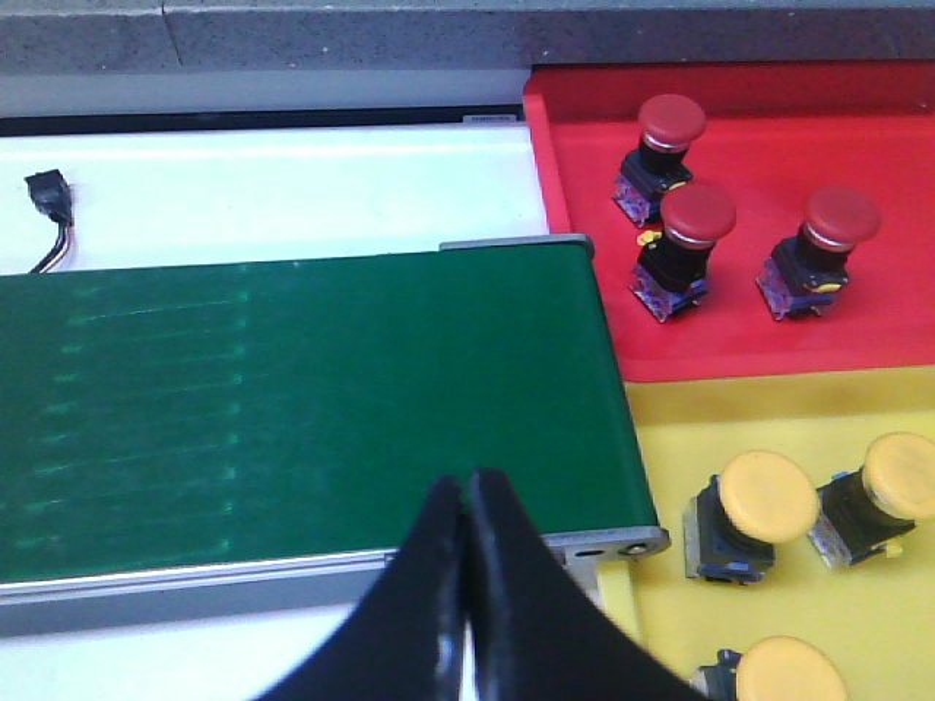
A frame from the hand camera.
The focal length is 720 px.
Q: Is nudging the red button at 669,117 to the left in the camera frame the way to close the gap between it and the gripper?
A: yes
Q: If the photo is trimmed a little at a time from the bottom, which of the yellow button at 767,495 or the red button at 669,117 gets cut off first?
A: the yellow button
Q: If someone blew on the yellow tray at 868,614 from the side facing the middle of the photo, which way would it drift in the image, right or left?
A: right
